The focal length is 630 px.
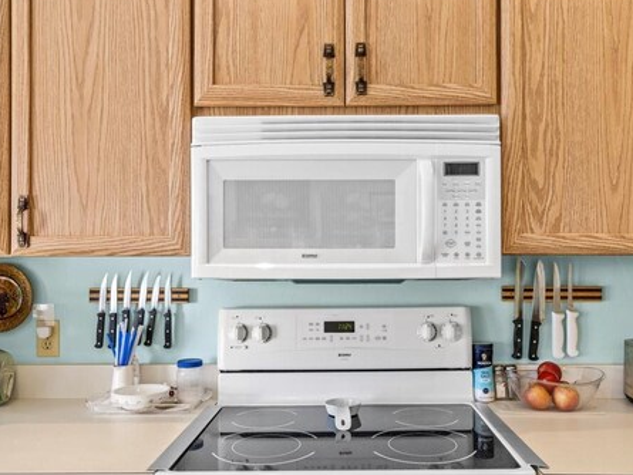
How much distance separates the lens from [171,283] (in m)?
2.01

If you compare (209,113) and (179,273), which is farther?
(179,273)

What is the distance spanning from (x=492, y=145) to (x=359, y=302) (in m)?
0.66

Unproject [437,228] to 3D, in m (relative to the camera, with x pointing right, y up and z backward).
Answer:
(0.31, 0.02, -1.61)

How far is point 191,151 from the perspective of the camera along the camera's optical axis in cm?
168

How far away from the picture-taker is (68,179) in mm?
1706

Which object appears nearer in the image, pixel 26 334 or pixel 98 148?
pixel 98 148

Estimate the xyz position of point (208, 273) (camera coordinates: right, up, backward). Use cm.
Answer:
(-28, -9, -163)

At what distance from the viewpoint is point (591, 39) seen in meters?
1.64

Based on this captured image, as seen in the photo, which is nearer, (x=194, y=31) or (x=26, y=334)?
(x=194, y=31)

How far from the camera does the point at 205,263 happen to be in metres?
1.63

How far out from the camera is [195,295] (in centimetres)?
201

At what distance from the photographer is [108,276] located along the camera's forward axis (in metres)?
2.02

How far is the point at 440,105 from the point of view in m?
1.67

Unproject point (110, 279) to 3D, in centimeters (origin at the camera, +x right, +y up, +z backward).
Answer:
(-65, -13, -202)

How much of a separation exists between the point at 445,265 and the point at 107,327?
3.56 feet

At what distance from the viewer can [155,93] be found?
1.70 m

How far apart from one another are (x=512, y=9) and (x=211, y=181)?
91 cm

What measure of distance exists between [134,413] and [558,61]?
4.95 ft

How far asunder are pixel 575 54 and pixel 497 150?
0.33 meters

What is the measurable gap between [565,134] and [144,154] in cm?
111
